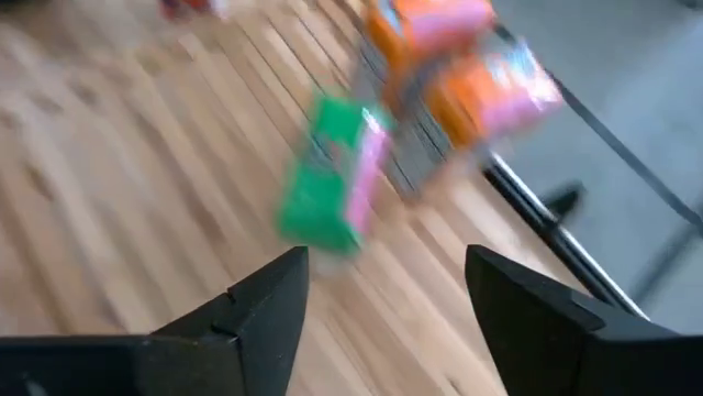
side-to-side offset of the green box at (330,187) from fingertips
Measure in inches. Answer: 0.9 inches to the left
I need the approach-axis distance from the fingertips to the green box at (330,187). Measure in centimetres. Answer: roughly 6.1 centimetres
